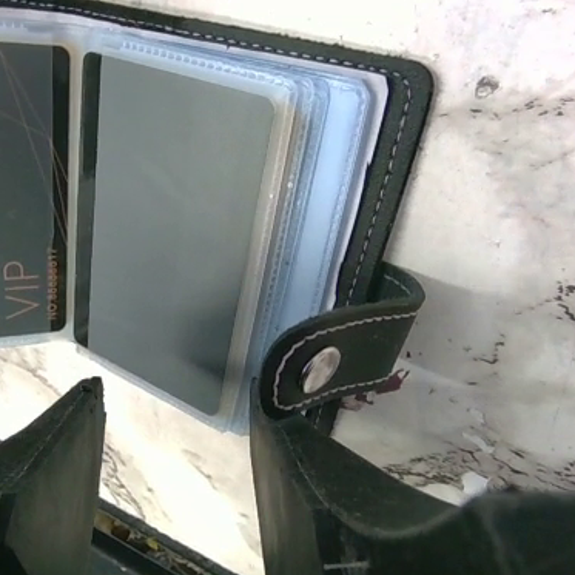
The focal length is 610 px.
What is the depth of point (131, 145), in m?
0.150
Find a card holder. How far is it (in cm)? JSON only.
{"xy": [370, 137], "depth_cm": 12.6}
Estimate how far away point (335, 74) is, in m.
0.126
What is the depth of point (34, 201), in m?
0.168
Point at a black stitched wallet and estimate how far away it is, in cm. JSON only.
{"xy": [191, 102], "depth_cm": 13.7}
